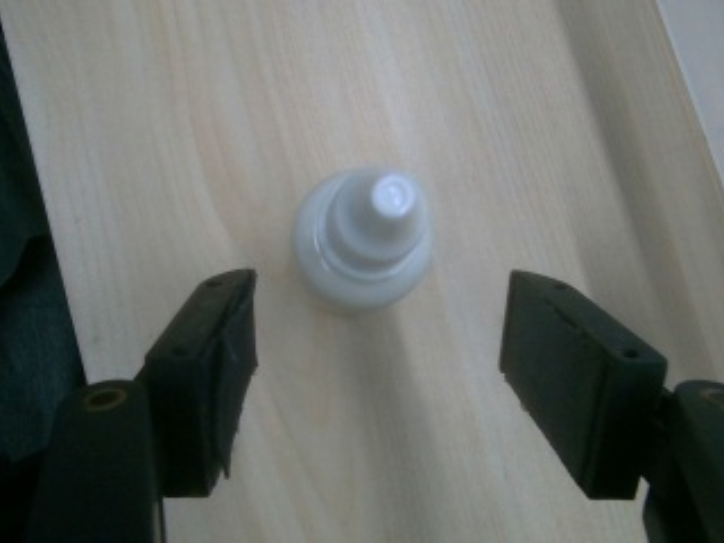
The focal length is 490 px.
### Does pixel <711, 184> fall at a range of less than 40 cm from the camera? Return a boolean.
true

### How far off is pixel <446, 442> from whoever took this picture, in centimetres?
15.2 cm

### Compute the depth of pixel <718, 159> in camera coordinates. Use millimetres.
171 mm

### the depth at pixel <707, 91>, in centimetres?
17.2 cm

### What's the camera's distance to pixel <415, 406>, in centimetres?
15.1 cm

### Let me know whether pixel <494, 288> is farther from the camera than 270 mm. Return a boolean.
false

